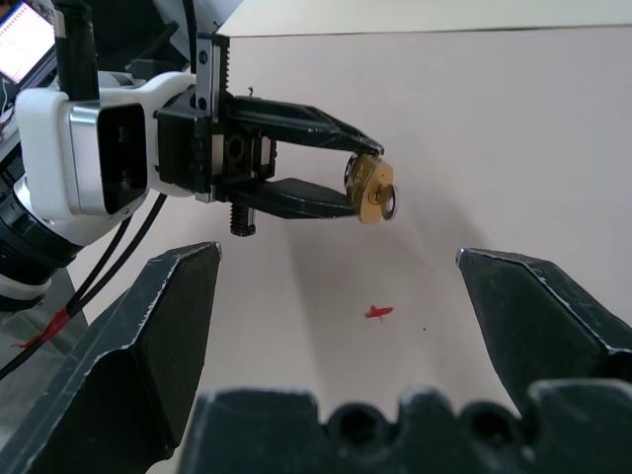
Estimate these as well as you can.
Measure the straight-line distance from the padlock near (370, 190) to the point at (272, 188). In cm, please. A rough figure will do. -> 5
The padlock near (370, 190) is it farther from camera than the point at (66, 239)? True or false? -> False.
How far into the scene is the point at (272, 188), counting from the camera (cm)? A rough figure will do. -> 19
